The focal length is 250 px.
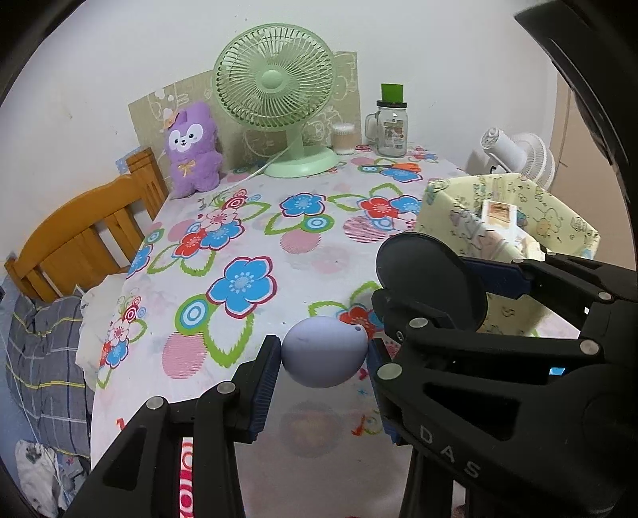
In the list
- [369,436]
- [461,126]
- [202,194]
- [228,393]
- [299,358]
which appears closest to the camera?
[228,393]

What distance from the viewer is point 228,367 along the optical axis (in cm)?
20.1

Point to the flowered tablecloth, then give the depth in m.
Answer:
[255, 239], 0.331 m

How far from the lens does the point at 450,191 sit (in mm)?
210

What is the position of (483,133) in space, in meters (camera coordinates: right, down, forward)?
(0.598, -0.539, 0.644)

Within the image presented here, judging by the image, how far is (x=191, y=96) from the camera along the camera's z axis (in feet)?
1.332

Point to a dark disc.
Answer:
(431,279)

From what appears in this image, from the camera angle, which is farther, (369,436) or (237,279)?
(237,279)

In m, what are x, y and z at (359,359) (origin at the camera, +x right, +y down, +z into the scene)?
(0.018, 0.039, 0.112)

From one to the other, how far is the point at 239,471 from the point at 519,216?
1.418ft

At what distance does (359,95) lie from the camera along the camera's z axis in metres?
0.515

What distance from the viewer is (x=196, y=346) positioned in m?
0.218

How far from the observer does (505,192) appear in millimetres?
241

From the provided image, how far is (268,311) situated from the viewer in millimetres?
242

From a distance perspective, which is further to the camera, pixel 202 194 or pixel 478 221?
pixel 202 194

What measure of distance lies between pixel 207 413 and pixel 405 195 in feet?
1.347

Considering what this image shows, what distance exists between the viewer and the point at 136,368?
0.651 ft

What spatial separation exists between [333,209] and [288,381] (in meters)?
0.263

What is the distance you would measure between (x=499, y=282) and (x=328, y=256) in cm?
20.3

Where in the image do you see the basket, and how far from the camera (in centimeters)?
(459, 191), 21.5 centimeters
